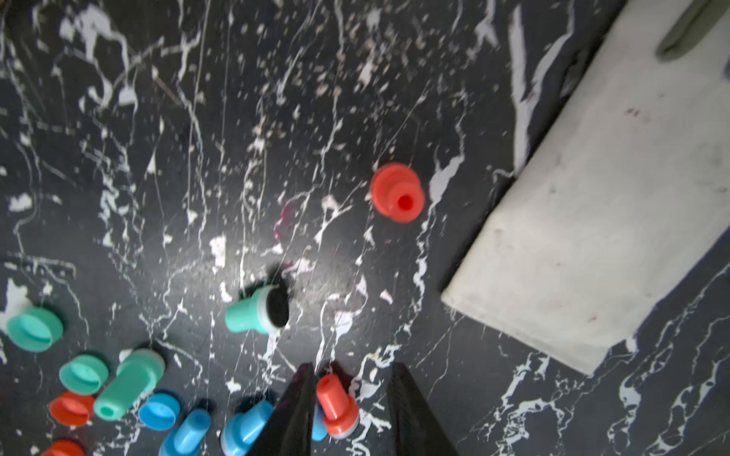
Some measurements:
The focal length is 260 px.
Q: Suppose the photo is turned upside down. Does the red stamp at 335,402 end up nearer the bottom than the teal stamp at 256,310?
1: no 2: yes
A: 1
Q: If you rotated the image a full 360 degrees, which side of the red stamp at 335,402 would the blue cap at 157,410 be on, right or left?
1: left 2: right
A: 1
Q: If a strip of tape covers one side edge of the picture far enough to hide the blue cap at 157,410 but not the red stamp at 335,402, which edge is it on: left or right?
1: left 2: right
A: 1
Q: If this image were projected onto a see-through screen, is the white cloth at 593,217 on the left or right for viewers on the projector's side?
1: left 2: right
A: 2
